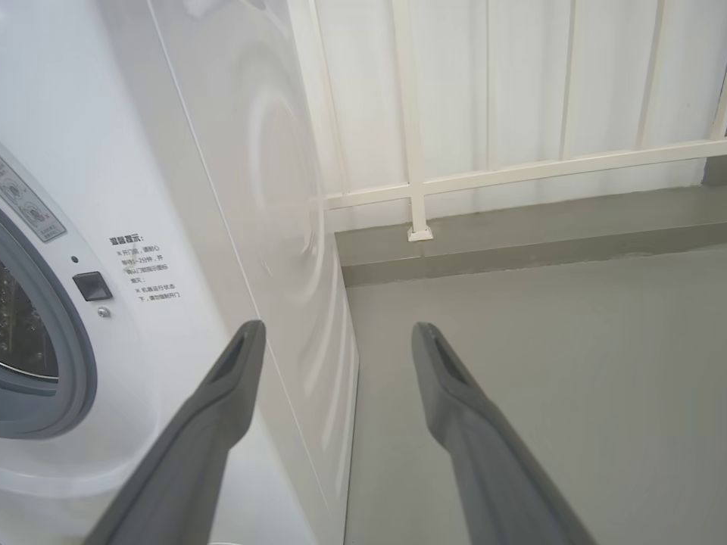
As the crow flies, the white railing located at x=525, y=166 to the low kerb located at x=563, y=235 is 5.9 in.
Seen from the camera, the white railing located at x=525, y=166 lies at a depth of 29.7 in.
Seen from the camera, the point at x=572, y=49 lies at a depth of 25.6 in.
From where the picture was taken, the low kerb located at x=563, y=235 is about 29.7 in away.
